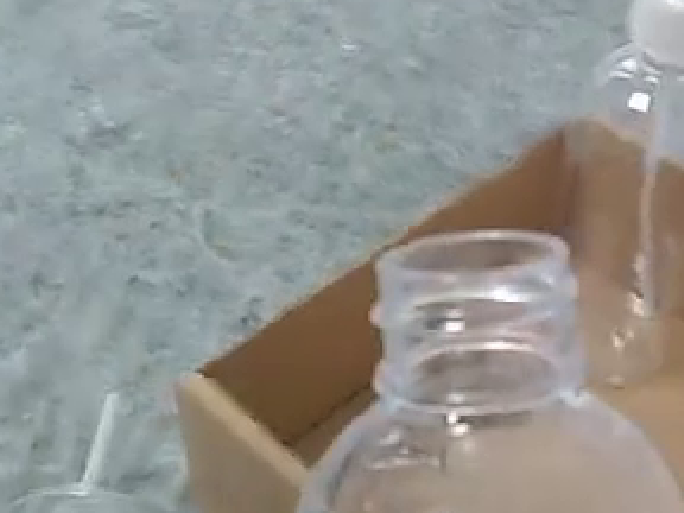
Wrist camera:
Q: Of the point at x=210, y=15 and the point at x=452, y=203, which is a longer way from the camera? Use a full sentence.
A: Of the point at x=210, y=15 and the point at x=452, y=203, the more distant from the viewpoint is the point at x=210, y=15.
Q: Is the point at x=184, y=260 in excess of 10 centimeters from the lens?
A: yes
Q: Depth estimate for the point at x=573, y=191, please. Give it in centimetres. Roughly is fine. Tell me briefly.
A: The depth of the point at x=573, y=191 is 29 centimeters.
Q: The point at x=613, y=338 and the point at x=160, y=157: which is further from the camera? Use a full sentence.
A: Of the pair the point at x=613, y=338 and the point at x=160, y=157, the one farther out is the point at x=160, y=157.
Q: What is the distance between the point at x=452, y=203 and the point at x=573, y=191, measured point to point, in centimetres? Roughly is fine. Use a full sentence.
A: The point at x=573, y=191 lies at a distance from the point at x=452, y=203 of about 4 centimeters.
